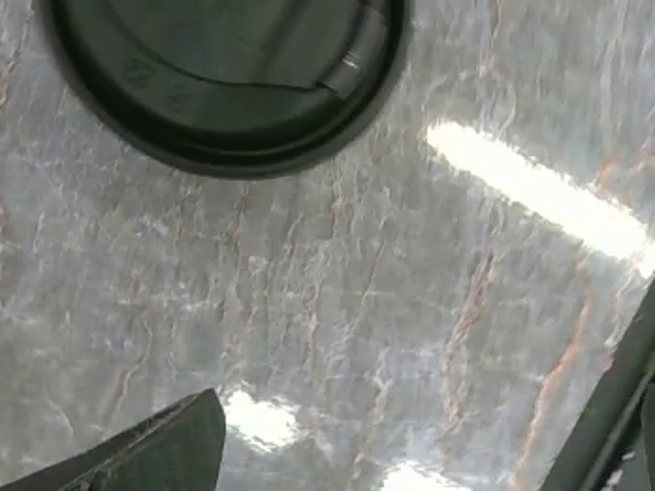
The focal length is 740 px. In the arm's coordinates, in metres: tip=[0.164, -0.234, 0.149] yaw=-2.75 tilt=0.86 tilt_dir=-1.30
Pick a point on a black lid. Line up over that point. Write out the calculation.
Black lid: at (226, 2)
Where the gripper would land: (389, 354)
Error right in the picture ≈ -0.043 m
Error up in the picture ≈ 0.090 m
Picture right, in the arm's axes = (cos(yaw), sin(yaw)) = (cos(-2.75), sin(-2.75)) = (-0.924, -0.382)
Picture up, in the arm's axes = (-sin(yaw), cos(yaw)) = (0.382, -0.924)
Move = error right × picture right + error up × picture up = -0.043 × (-0.924, -0.382) + 0.090 × (0.382, -0.924) = (0.074, -0.067) m
Goal = tip + move = (0.164, -0.234) + (0.074, -0.067) = (0.238, -0.301) m
Length of the move = √(0.074² + (-0.067)²) = 0.100 m
Lined up already (within 0.02 m)? 0.100 ≥ 0.02, so no
